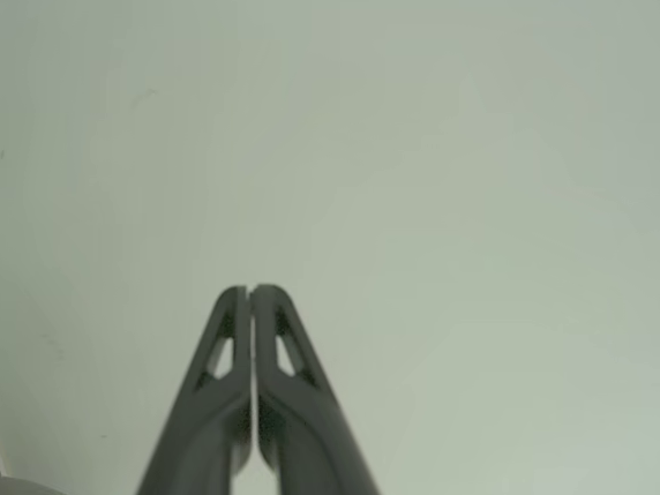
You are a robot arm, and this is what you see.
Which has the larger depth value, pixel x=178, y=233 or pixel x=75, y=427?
Pixel x=75, y=427.
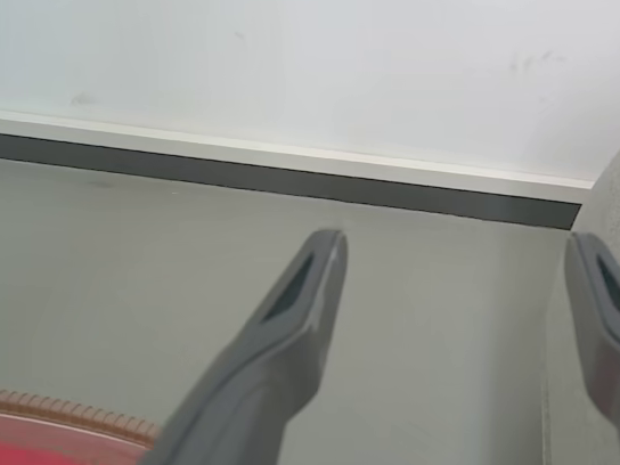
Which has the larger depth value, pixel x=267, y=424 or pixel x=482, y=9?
Pixel x=482, y=9.
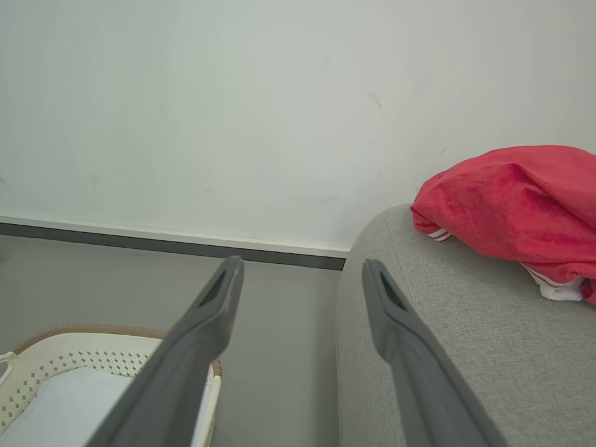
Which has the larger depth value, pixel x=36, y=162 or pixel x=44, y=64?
Pixel x=36, y=162.
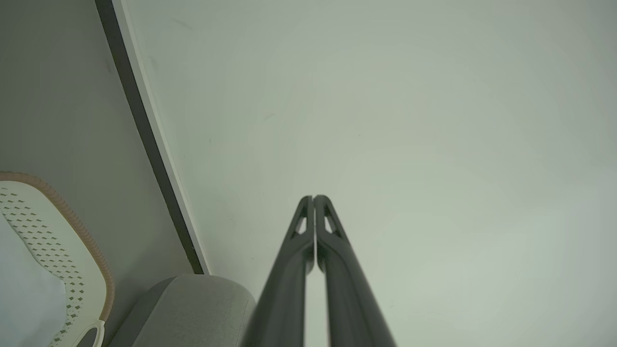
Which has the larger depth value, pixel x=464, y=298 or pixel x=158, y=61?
Pixel x=464, y=298.
